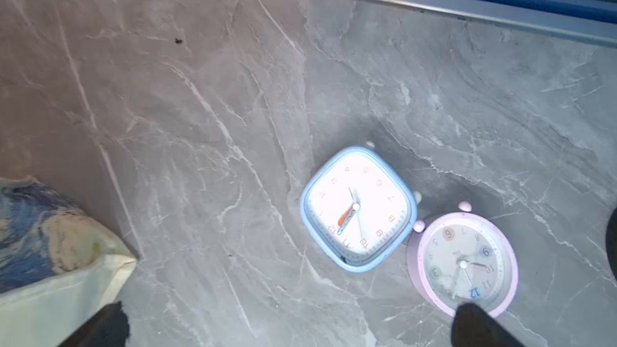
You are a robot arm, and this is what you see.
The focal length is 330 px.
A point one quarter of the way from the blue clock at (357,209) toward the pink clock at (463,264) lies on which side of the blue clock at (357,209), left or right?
Right.
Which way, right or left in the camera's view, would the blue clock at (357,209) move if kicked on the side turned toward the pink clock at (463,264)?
Left.
